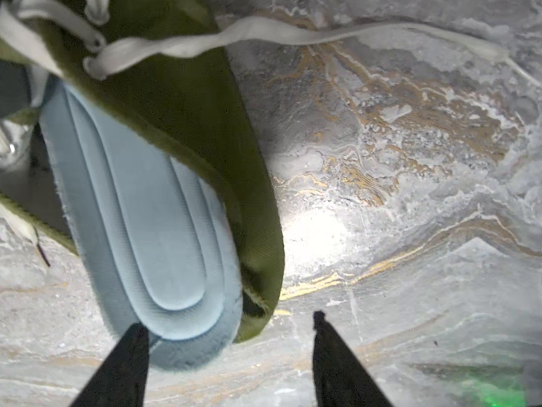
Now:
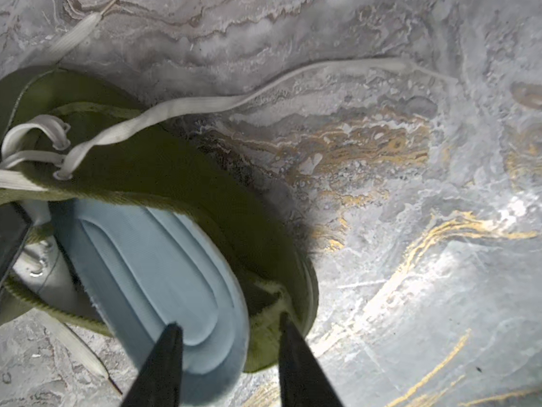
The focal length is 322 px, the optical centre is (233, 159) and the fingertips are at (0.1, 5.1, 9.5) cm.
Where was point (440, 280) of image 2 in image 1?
[448, 266]
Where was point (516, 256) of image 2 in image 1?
[516, 268]
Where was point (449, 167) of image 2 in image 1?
[514, 175]
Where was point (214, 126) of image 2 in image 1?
[312, 16]
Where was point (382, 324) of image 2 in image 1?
[378, 285]
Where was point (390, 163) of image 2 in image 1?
[468, 148]
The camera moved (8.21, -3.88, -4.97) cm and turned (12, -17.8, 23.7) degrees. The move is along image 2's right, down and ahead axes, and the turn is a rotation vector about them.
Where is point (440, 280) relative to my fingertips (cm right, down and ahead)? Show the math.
Match in image 1: (448, 266)
Lens distortion: small
Without the rotation = (448, 266) rotated by (-12, 17.8, -23.7) degrees = (727, 231)
Parallax in x = 727 - 440 = 287 px
Pixels from centre = 727 - 233 = 494 px
Depth = (focal length * move right - pixels from centre * move ahead) / parallax = (322 * 8.21 - 494 * (-4.97)) / 287 = (2643.62 - (-2455.18)) / 287 = 5098.8 / 287 = 17.8 cm
Right of the camera ≈ 11.5 cm
Down from the camera ≈ 6.3 cm
From the fingertips = (right, down, depth) - fingertips = (11.5, 6.3, 17.8) - (0.1, 5.1, 9.5) = (11.4, 1.2, 8.3) cm
Would the fingertips close on that exact spot? no
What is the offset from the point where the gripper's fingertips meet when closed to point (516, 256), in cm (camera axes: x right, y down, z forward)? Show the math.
Match in image 1: (516, 268)
Lens distortion: small
Without the rotation = (516, 268) rotated by (-12, 17.8, -23.7) degrees = (867, 193)
Parallax in x = 867 - 516 = 351 px
Pixels from centre = 867 - 233 = 634 px
Depth = (focal length * move right - pixels from centre * move ahead) / parallax = (322 * 8.21 - 634 * (-4.97)) / 351 = (2643.62 - (-3150.98)) / 351 = 5794.6 / 351 = 16.5 cm
Right of the camera ≈ 14.6 cm
Down from the camera ≈ 4.7 cm
From the fingertips = (right, down, depth) - fingertips = (14.6, 4.7, 16.5) - (0.1, 5.1, 9.5) = (14.5, -0.4, 7.0) cm
Would the fingertips close on that exact spot? no
